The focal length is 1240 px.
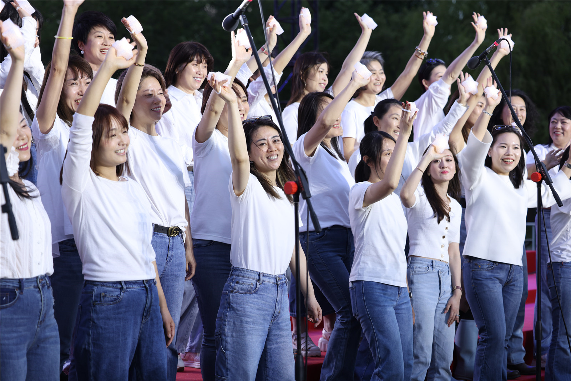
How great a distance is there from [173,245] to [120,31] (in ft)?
81.9

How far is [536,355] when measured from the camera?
653cm

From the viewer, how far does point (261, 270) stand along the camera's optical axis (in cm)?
516

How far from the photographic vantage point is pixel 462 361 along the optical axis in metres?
7.91

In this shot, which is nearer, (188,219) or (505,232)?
(188,219)

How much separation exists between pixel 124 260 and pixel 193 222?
129 centimetres

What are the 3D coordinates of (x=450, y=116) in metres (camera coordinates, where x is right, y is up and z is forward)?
(1.00, 0.45, 7.47)

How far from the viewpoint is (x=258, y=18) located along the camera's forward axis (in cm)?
3437

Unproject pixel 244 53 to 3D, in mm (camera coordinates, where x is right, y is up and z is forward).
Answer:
(-178, 602, 5449)

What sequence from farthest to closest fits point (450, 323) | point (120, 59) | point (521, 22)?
point (521, 22) > point (450, 323) > point (120, 59)

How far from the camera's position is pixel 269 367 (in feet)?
17.0

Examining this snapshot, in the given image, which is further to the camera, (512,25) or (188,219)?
(512,25)

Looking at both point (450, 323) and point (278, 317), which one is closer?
point (278, 317)

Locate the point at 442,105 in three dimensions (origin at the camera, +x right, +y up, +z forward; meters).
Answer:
(1.13, 0.61, 8.88)

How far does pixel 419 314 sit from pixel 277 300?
143 centimetres

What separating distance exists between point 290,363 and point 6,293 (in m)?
1.56

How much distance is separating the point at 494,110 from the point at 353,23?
27.9 metres

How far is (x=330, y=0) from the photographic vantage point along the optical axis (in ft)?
127

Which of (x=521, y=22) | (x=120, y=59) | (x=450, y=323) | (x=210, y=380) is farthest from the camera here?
(x=521, y=22)

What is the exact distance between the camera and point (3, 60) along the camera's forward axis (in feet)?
20.9

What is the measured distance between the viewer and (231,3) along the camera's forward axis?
35437mm

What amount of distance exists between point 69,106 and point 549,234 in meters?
4.16

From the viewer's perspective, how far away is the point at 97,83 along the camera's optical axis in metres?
4.43
